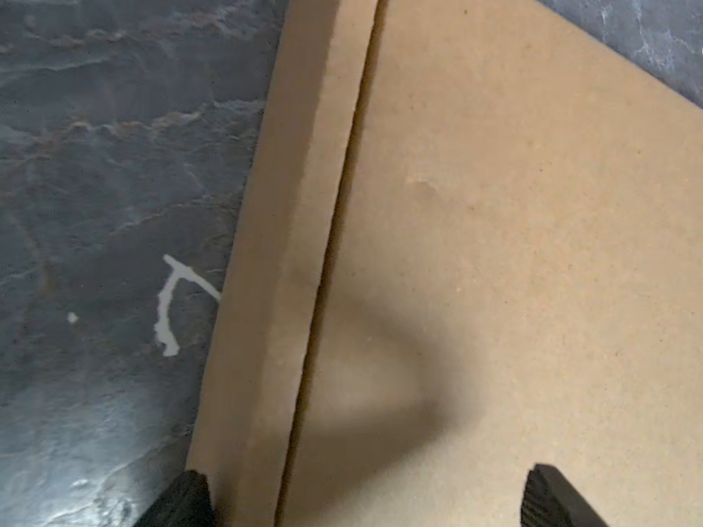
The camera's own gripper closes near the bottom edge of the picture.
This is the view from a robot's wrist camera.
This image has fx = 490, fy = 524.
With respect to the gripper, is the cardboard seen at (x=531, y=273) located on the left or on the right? Right
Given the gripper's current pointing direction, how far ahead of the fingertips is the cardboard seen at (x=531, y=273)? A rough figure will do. 4 cm
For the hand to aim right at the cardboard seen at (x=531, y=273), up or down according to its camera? Up
